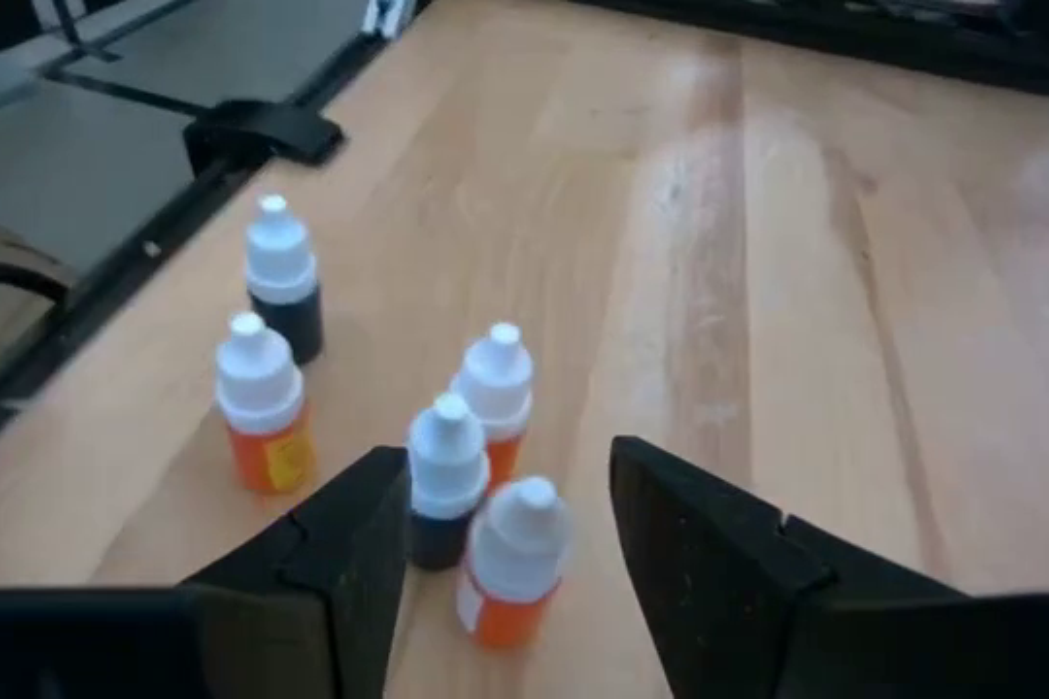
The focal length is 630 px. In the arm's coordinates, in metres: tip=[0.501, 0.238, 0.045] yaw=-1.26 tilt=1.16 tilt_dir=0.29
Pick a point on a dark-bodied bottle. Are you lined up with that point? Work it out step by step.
Dark-bodied bottle: pixel (445, 478)
Where the gripper would land if lowered straight down: (512, 465)
Gap right in the image ≈ -0.011 m
Gap up in the image ≈ 0.004 m
Image right, in the arm's axes = (cos(yaw), sin(yaw)) = (cos(-1.26), sin(-1.26)) = (0.306, -0.952)
Image up, in the arm's axes = (-sin(yaw), cos(yaw)) = (0.952, 0.306)
Move = gap right × image right + gap up × image up = -0.011 × (0.306, -0.952) + 0.004 × (0.952, 0.306) = (0.000, 0.012) m
Goal = tip + move = (0.501, 0.238) + (0.000, 0.012) = (0.501, 0.250) m
Length of the move = √(0.000² + 0.012²) = 0.012 m
Lined up (within 0.02 m)? 0.012 < 0.02, so yes
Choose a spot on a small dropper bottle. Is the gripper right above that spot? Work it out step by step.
Small dropper bottle: pixel (506, 565)
Where the gripper would land if lowered straight down: (512, 465)
Gap right in the image ≈ -0.001 m
Gap up in the image ≈ -0.012 m
Image right, in the arm's axes = (cos(yaw), sin(yaw)) = (cos(-1.26), sin(-1.26)) = (0.306, -0.952)
Image up, in the arm's axes = (-sin(yaw), cos(yaw)) = (0.952, 0.306)
Move = gap right × image right + gap up × image up = -0.001 × (0.306, -0.952) + (-0.012) × (0.952, 0.306) = (-0.012, -0.003) m
Goal = tip + move = (0.501, 0.238) + (-0.012, -0.003) = (0.489, 0.235) m
Length of the move = √((-0.012)² + (-0.003)²) = 0.012 m
Lined up (within 0.02 m)? 0.012 < 0.02, so yes
